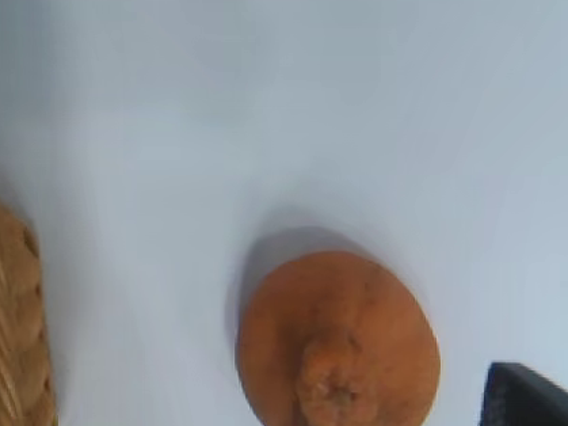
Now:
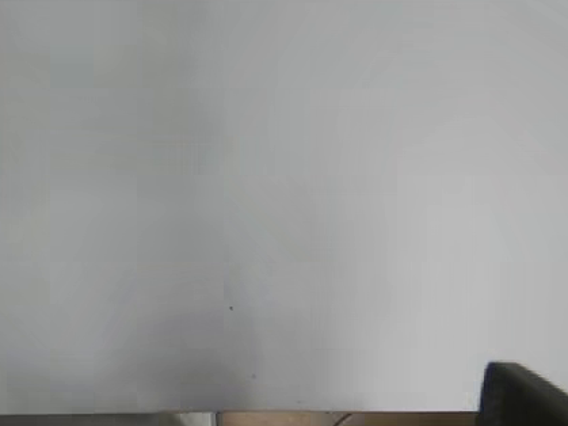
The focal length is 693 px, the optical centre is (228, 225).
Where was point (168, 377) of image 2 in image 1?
out of view
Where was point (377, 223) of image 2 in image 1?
out of view
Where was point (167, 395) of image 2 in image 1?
out of view
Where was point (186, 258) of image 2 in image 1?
out of view
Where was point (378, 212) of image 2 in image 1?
out of view
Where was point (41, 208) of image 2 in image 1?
out of view
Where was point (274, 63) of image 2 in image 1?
out of view
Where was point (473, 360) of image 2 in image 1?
out of view
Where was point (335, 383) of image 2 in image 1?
out of view
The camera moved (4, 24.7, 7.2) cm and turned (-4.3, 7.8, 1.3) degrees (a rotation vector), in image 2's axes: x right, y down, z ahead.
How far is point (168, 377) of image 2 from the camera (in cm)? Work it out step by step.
Match in image 1: out of view, so can't triangulate
Depth ≈ 29.8 cm
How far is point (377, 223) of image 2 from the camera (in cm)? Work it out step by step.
Match in image 1: out of view, so can't triangulate
Depth ≈ 28.9 cm
